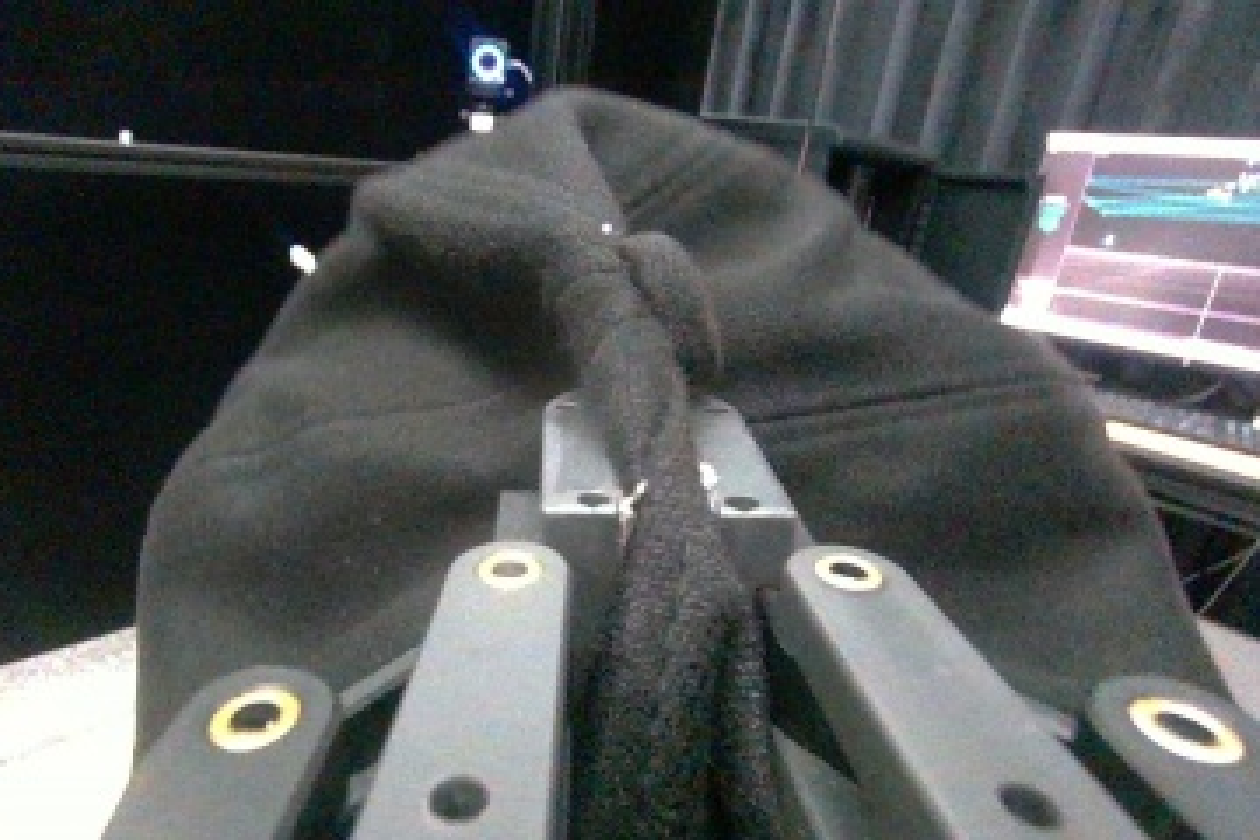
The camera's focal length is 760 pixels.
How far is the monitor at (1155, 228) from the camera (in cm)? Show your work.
Real span ≈ 36.7 cm
Edges: (1151, 356), (1159, 136)
Span in the image = √((1159 - 1151)² + (356 - 136)²) = 220 px
Distance = focal length · real span / span in the image = 760 · 36.7 / 220 = 126.8 cm
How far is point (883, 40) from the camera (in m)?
1.908
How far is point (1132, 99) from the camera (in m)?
1.638
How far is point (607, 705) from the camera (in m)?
0.073
